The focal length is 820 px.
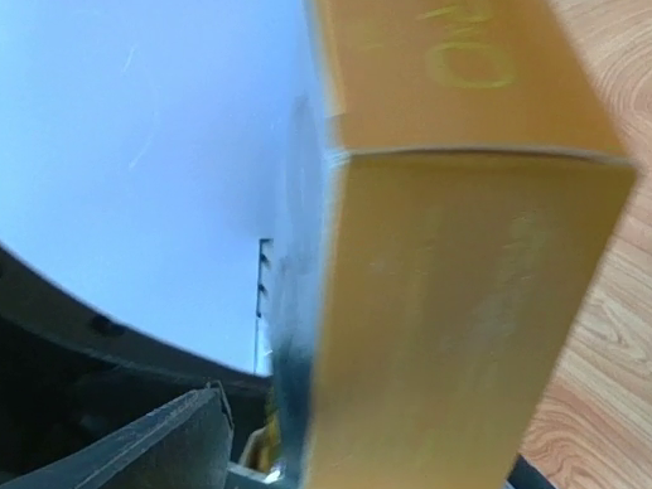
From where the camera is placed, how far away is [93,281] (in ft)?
2.48

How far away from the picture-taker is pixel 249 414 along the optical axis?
0.21 metres

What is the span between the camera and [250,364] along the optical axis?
0.83m

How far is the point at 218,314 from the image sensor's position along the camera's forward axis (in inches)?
31.61

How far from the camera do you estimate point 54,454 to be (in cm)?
22.5

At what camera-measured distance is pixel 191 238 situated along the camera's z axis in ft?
2.52

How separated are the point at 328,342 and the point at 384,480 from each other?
0.149 feet

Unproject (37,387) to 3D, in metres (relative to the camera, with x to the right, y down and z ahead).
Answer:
(-0.075, 0.038, 0.227)

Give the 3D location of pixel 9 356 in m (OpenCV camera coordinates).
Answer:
(-0.080, 0.029, 0.223)

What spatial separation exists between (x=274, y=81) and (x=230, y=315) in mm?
228

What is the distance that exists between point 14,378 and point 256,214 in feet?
1.81

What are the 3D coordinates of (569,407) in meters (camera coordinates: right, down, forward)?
(0.103, 0.069, 0.329)

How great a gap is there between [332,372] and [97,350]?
0.10 meters

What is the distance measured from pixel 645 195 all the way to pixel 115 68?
0.51 m

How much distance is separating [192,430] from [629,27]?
0.766 ft

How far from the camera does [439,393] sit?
5.83 inches

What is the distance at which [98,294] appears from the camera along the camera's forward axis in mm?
763

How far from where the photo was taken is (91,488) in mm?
101
